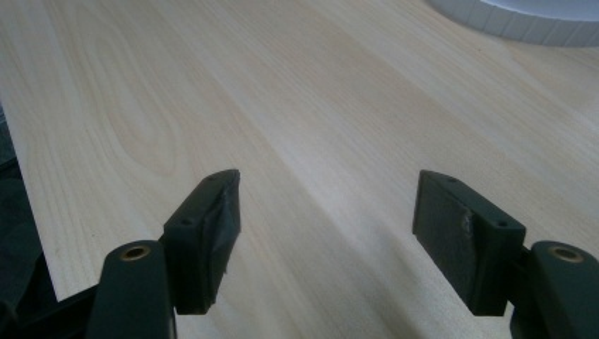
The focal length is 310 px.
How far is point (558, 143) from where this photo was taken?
5.48 inches

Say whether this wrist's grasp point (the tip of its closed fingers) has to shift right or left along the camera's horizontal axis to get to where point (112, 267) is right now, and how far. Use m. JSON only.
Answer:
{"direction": "left", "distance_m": 0.044}

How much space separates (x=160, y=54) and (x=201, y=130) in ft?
0.222

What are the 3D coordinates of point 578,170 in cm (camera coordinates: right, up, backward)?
(12.2, 0.0, -13.3)

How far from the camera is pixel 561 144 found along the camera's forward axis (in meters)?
0.139

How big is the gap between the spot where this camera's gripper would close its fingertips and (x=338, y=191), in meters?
0.026

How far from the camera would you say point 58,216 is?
0.465ft

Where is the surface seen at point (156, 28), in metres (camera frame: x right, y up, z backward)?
(-0.093, 0.091, -0.198)

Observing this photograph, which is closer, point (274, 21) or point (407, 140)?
point (407, 140)

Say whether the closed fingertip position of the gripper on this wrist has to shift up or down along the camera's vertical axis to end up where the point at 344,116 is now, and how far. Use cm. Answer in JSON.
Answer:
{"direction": "up", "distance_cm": 3.3}

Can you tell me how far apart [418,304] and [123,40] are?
0.727ft

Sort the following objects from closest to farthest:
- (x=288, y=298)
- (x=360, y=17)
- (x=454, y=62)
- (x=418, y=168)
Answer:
(x=288, y=298)
(x=418, y=168)
(x=454, y=62)
(x=360, y=17)

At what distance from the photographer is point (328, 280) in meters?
0.120

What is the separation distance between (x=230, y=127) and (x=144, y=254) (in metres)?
0.103

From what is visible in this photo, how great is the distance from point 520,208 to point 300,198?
92 mm

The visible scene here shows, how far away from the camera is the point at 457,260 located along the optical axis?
0.258 feet

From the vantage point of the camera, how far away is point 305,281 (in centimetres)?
12.1

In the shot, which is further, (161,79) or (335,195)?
(161,79)

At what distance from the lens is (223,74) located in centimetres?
17.5

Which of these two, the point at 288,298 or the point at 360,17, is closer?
the point at 288,298

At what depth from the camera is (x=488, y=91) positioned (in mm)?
156

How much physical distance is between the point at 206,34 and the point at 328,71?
83 mm

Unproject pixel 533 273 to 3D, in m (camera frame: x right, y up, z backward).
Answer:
(0.047, -0.021, -0.061)

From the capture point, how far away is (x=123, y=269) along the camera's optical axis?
5.8 cm

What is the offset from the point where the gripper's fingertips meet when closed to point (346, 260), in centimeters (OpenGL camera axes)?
(1.0, -3.0, -1.1)

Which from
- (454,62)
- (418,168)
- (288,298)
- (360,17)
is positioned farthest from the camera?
(360,17)

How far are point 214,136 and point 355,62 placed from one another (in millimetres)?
87
